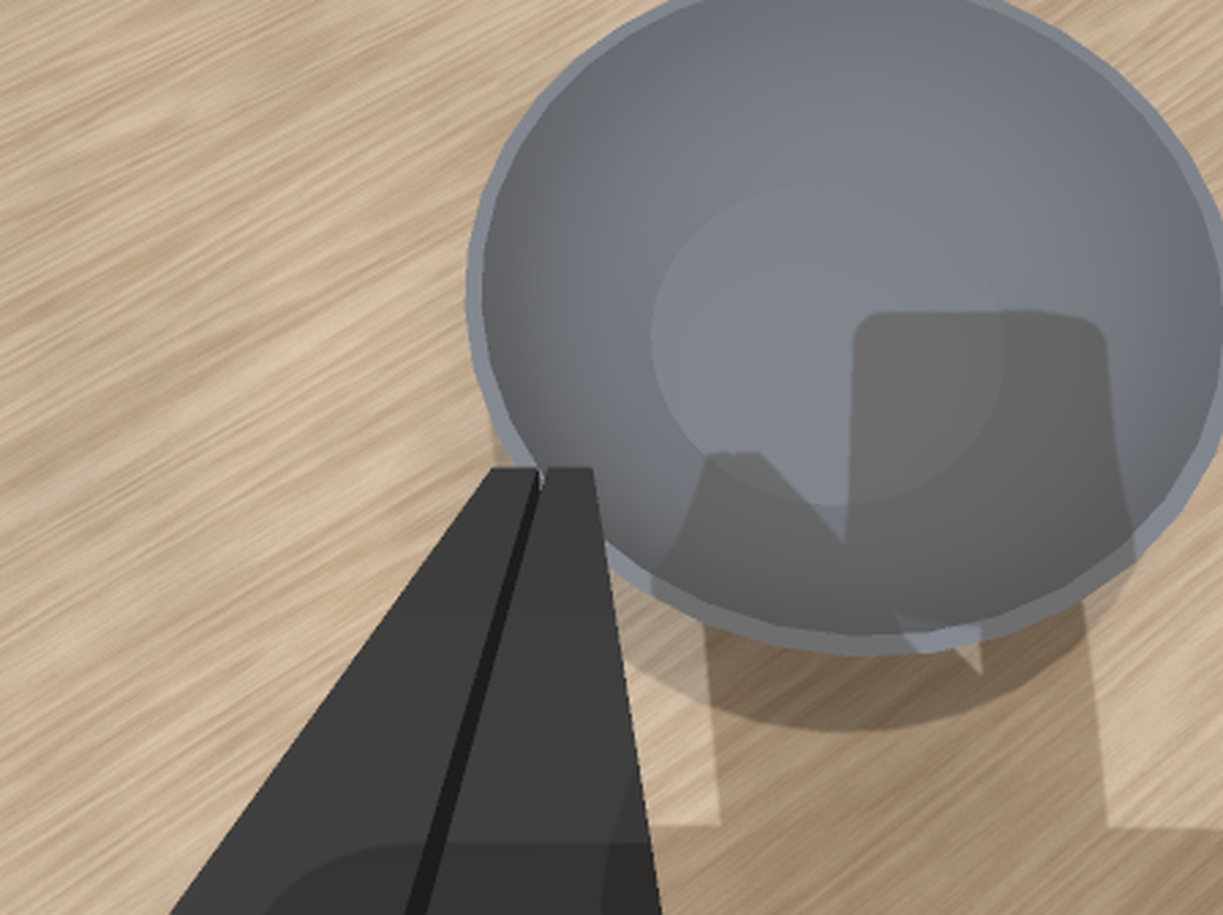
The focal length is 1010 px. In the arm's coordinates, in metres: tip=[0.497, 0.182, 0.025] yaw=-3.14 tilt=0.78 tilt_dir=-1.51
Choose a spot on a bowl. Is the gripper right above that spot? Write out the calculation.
Bowl: pixel (856, 309)
Where the gripper would land, going straight down: (629, 659)
Offset right in the picture: about 0.047 m
Offset up in the picture: about 0.069 m
Picture right, in the arm's axes = (cos(yaw), sin(yaw)) = (cos(-3.14), sin(-3.14)) = (-1.000, -0.002)
Picture up, in the arm's axes = (-sin(yaw), cos(yaw)) = (0.002, -1.000)
Move = offset right * picture right + offset up * picture up = 0.047 * (-1.000, -0.002) + 0.069 * (0.002, -1.000) = (-0.047, -0.069) m
Target = tip + move = (0.497, 0.182) + (-0.047, -0.069) = (0.450, 0.113) m
Distance to move = sqrt((-0.047)^2 + (-0.069)^2) = 0.083 m
Lined up (within 0.02 m)? 0.083 >= 0.02, so no
